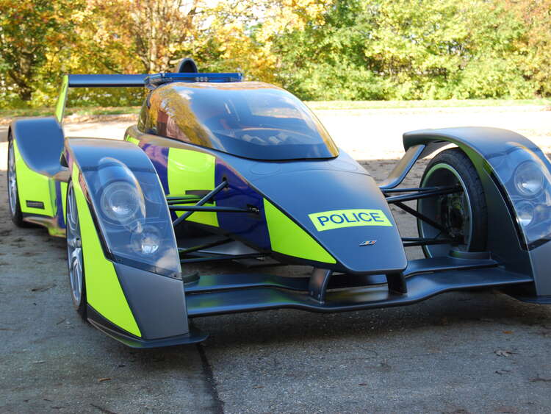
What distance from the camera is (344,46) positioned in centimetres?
2608

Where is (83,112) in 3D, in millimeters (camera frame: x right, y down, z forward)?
(-5230, -2580, 20047)

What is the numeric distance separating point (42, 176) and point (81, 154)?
2.45 meters

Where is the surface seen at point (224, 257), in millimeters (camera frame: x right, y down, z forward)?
(-313, 311, 4520)

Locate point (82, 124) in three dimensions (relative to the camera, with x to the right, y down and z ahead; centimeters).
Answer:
(-484, -206, 1847)

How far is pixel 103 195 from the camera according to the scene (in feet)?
12.5

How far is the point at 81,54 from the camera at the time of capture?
20.9 metres

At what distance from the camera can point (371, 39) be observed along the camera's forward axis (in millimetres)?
25922

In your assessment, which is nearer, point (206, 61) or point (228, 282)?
point (228, 282)

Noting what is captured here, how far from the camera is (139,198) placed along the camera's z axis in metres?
3.83

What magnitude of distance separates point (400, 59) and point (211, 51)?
7.31 m

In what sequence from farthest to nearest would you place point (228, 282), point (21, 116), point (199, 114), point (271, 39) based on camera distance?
point (271, 39)
point (21, 116)
point (199, 114)
point (228, 282)

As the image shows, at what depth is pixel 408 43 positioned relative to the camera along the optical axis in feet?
83.3

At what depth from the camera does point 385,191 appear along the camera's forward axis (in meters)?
5.18

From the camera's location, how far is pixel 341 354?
3809 mm

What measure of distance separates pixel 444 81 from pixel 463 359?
78.1ft

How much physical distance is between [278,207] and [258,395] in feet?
3.93

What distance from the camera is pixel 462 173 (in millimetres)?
4871

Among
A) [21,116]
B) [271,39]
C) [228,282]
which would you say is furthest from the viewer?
[271,39]

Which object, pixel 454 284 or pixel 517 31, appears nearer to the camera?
pixel 454 284

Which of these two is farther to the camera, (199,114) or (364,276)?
(199,114)

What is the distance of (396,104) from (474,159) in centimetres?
1849

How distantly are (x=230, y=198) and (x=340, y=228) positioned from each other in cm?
94
